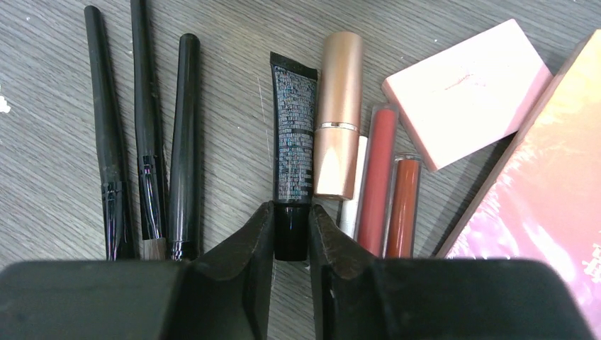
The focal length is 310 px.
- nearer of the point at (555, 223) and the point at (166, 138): The point at (555, 223)
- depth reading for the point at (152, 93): 15.8 cm
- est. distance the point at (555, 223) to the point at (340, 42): 12.2 cm
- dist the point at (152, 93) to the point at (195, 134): 3.3 cm
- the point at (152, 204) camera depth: 14.8 cm
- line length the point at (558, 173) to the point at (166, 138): 18.3 cm
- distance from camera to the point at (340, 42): 14.7 cm
